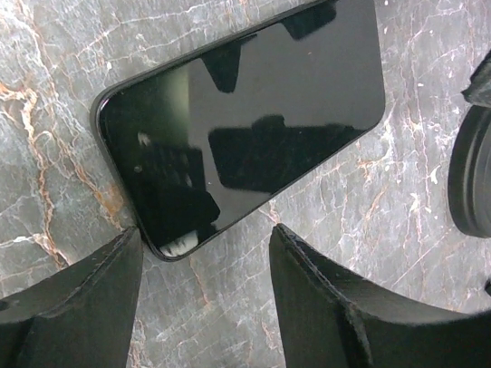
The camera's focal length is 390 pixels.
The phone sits 41 mm from the gripper's fingertips.
